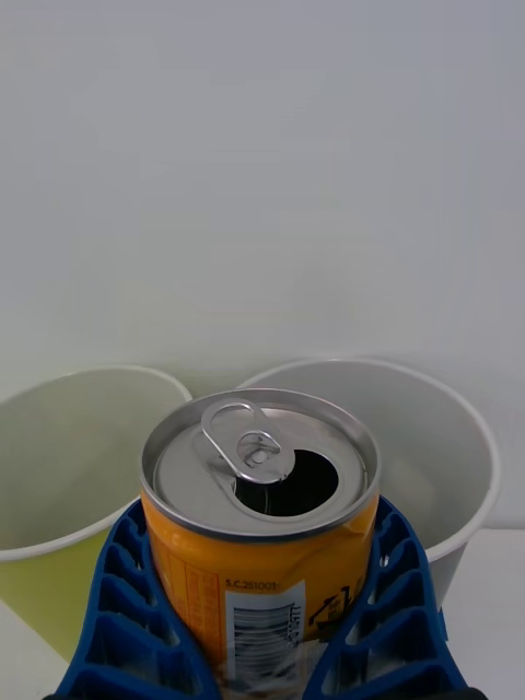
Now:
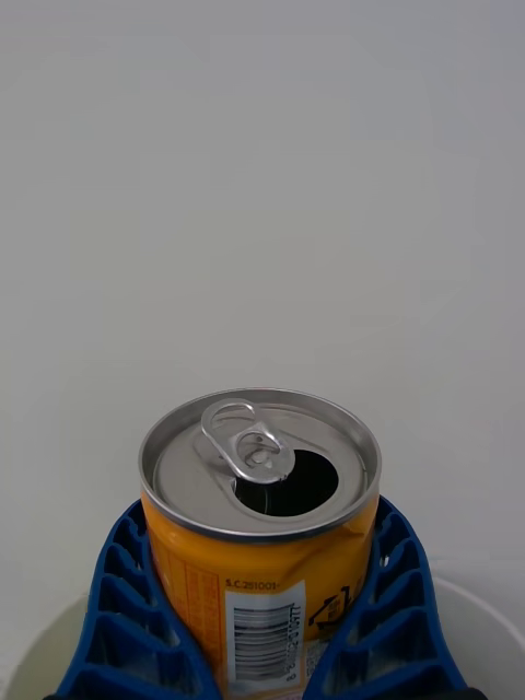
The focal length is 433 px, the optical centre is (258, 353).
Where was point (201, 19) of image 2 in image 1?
out of view
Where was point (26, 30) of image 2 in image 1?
out of view
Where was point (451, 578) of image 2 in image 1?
[398, 362]
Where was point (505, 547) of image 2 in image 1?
[455, 326]
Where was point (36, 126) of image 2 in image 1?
out of view
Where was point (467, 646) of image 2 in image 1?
[410, 415]
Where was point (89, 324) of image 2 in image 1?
out of view
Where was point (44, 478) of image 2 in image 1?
out of view
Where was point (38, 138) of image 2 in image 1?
out of view
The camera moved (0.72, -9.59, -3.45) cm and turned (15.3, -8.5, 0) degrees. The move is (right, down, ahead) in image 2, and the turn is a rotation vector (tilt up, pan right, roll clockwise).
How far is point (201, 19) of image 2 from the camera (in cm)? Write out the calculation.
Match in image 1: out of view, so can't triangulate
Depth by eye ~ 35.6 cm
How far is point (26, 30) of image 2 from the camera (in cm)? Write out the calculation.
Match in image 1: out of view, so can't triangulate
Depth by eye ~ 37.7 cm
